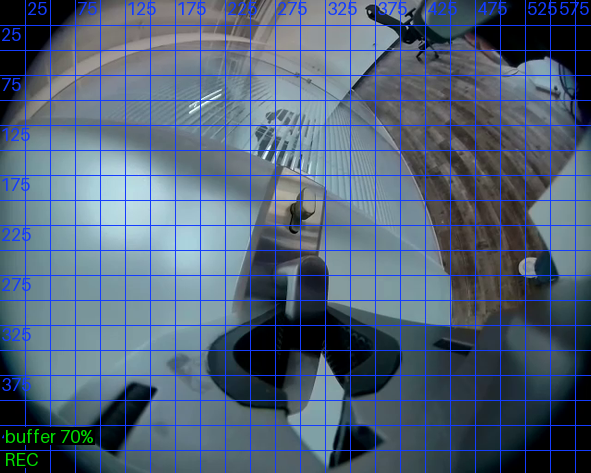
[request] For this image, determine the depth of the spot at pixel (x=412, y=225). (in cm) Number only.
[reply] 52.3
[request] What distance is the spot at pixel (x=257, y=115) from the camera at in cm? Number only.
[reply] 29.6
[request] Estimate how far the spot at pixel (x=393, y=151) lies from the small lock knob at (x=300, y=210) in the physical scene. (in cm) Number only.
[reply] 132.2
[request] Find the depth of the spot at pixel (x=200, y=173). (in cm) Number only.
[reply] 18.4
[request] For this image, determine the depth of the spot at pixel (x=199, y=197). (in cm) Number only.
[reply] 17.4
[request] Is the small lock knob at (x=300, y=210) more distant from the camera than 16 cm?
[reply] no
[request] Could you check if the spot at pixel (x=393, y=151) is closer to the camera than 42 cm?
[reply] no
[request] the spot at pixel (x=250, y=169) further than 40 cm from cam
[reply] no
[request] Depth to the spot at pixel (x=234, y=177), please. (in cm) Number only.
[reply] 20.2
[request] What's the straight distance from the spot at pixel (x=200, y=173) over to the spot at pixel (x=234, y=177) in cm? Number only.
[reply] 5.5
